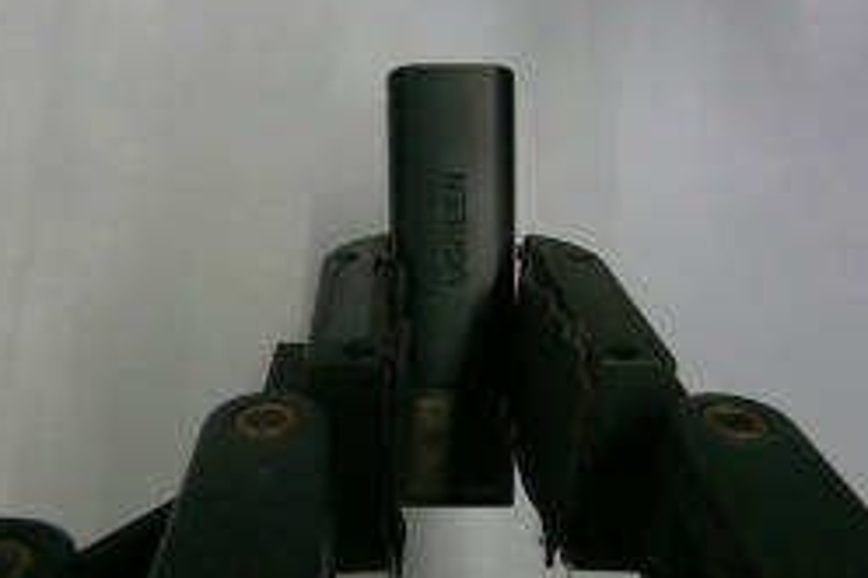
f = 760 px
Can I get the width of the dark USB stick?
0.013 metres
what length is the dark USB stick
0.054 metres
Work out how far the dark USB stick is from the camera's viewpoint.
0.094 metres
